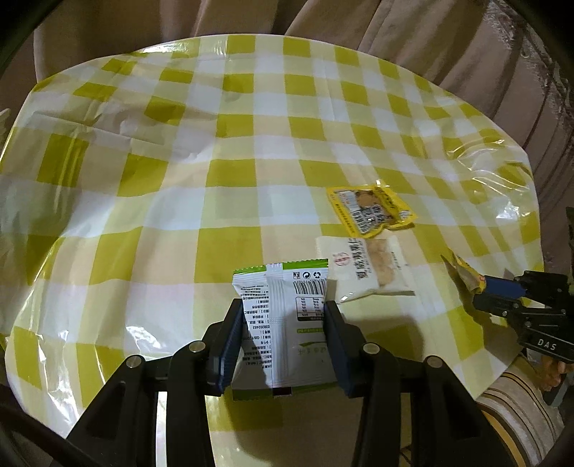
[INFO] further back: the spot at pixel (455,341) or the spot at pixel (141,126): spot at pixel (141,126)
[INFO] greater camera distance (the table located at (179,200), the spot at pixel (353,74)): spot at pixel (353,74)
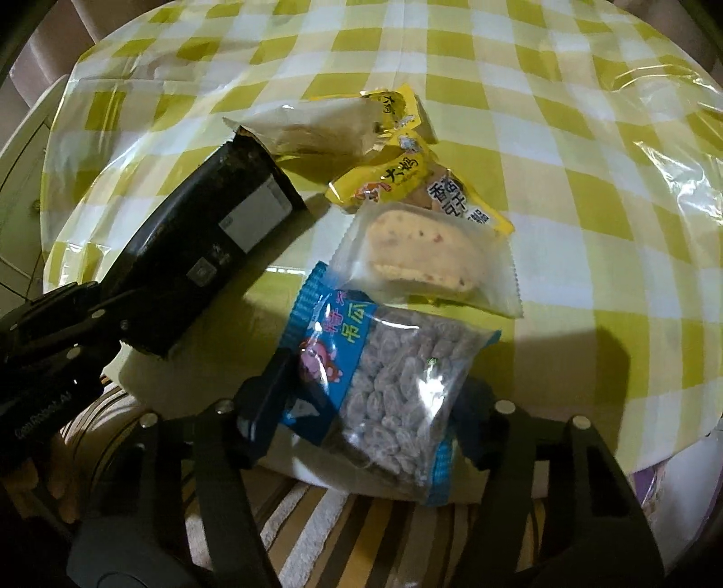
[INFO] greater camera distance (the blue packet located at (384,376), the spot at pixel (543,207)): spot at pixel (543,207)
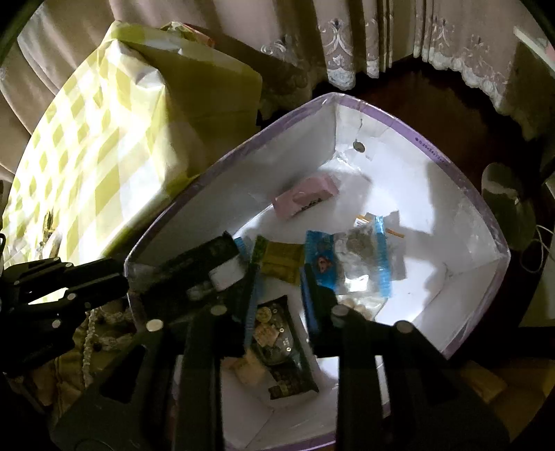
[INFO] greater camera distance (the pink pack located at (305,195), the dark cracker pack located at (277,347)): pink pack
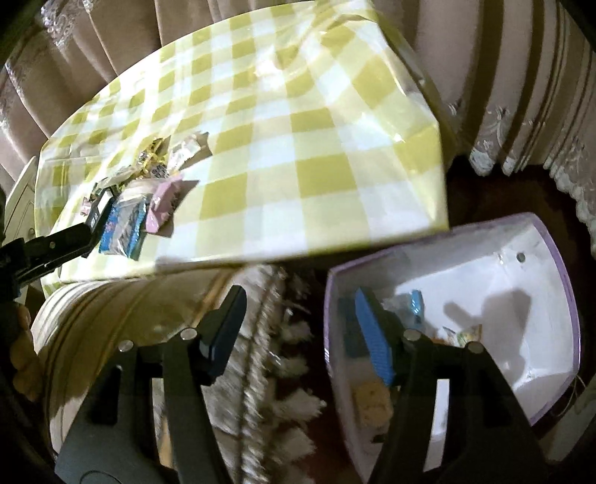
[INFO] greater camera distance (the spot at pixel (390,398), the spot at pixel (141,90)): spot at pixel (141,90)
